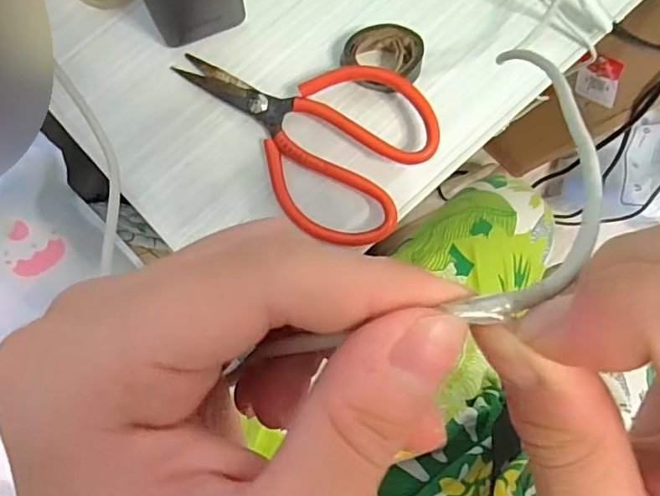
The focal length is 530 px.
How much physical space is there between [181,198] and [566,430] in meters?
0.268

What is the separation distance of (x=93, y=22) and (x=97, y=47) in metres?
0.018

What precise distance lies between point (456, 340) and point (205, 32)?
293 millimetres

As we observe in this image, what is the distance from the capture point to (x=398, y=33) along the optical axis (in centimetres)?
32.6

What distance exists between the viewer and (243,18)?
33.1cm

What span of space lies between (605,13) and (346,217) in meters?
0.212

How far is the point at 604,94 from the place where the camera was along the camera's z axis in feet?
2.159

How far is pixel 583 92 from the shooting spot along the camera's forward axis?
68.2 cm

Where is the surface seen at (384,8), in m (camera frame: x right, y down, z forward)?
(0.036, -0.157, 0.344)

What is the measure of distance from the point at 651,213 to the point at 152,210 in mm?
873

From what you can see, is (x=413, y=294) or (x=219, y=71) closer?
(x=413, y=294)

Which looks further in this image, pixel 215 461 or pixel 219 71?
pixel 219 71

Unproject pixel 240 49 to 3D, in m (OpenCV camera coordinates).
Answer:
(-0.057, -0.127, 0.336)

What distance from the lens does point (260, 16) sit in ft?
1.117

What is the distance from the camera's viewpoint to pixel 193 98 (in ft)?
1.092

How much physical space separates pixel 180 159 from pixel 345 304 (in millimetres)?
256

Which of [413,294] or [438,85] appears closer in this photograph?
[413,294]

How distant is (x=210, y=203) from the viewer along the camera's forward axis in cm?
32.6

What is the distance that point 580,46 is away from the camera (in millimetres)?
351

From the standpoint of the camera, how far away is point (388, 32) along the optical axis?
32.6 centimetres

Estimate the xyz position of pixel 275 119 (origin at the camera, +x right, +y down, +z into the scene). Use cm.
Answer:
(-3.3, -8.0, 32.4)
